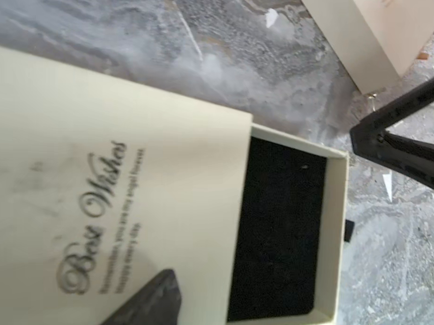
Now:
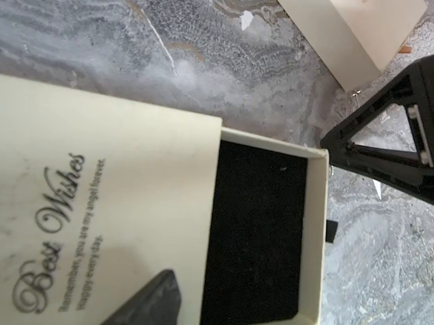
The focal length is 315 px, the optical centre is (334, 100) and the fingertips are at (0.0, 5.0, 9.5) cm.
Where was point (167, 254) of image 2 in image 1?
[198, 244]
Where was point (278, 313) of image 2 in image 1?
[296, 308]
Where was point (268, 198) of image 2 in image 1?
[289, 195]
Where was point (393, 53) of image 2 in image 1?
[412, 58]
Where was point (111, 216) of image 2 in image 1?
[148, 204]
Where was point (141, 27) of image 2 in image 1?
[172, 20]
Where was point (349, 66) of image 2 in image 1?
[368, 68]
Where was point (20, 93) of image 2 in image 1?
[68, 78]
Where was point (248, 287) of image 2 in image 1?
[268, 281]
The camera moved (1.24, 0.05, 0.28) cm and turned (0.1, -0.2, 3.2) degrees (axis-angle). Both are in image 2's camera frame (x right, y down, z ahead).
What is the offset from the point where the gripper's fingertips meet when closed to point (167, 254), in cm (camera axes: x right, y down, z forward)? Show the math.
Match in image 1: (198, 244)
Lens distortion: small
Corrected for the turn = (198, 244) rotated by (-0.1, 0.2, -3.2) degrees = (207, 252)
Shift in x = 207 - 167 = 40 px
Pixels from centre = 207 - 334 = -127 px
Depth = (focal length * move right - pixels from centre * move ahead) / shift = (315 * 1.24 - (-127) * 0.28) / 40 = (390.6 - (-35.56)) / 40 = 426.16 / 40 = 10.7 cm
Right of the camera ≈ -5.7 cm
Down from the camera ≈ 4.9 cm
From the fingertips = (right, down, depth) - fingertips = (-5.7, 4.9, 10.7) - (0.0, 5.0, 9.5) = (-5.7, -0.1, 1.2) cm
Between the fingers? no
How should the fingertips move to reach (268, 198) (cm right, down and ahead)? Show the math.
Match in image 1: (289, 195)
Lens distortion: small
Corrected for the turn = (289, 195) rotated by (-0.1, 0.2, -3.2) degrees = (295, 198)
Shift in x = 295 - 268 = 27 px
Pixels from centre = 295 - 334 = -39 px
Depth = (focal length * move right - pixels from centre * move ahead) / shift = (315 * 1.24 - (-39) * 0.28) / 27 = (390.6 - (-10.92)) / 27 = 401.52 / 27 = 14.9 cm
Right of the camera ≈ -3.1 cm
Down from the camera ≈ 4.4 cm
From the fingertips = (right, down, depth) - fingertips = (-3.1, 4.4, 14.9) - (0.0, 5.0, 9.5) = (-3.1, -0.6, 5.4) cm
Between the fingers? no
